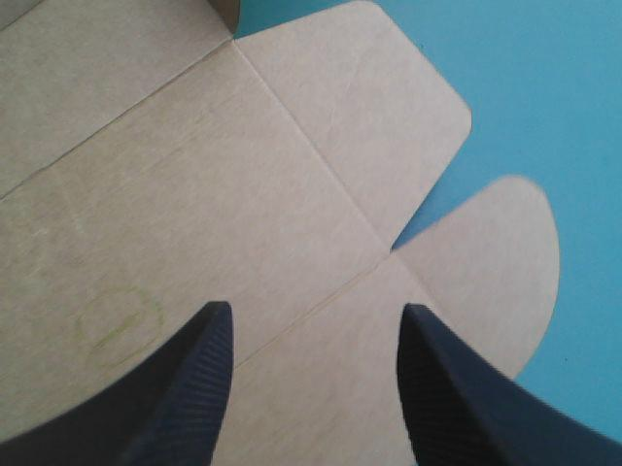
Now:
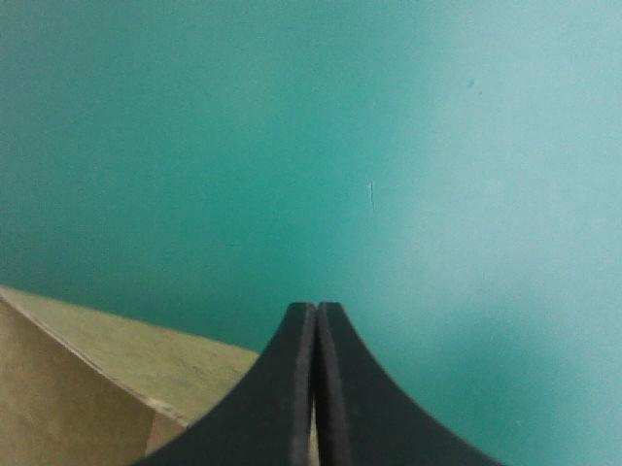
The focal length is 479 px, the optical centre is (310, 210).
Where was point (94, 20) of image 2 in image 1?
out of view
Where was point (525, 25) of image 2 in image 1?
out of view
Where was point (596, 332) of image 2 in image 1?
[580, 156]
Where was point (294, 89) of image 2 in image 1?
out of view
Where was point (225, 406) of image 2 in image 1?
on the gripper
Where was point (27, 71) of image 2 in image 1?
out of view
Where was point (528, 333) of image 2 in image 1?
[538, 155]
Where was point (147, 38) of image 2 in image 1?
out of view
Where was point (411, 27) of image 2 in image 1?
out of view
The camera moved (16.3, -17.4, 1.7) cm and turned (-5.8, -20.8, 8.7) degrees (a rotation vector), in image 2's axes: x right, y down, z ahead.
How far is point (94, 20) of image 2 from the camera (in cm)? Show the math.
Same point in image 1: out of view, so can't triangulate
Depth by eye: about 44.7 cm
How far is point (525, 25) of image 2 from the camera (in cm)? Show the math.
Same point in image 1: out of view, so can't triangulate
Depth by eye: about 29.8 cm
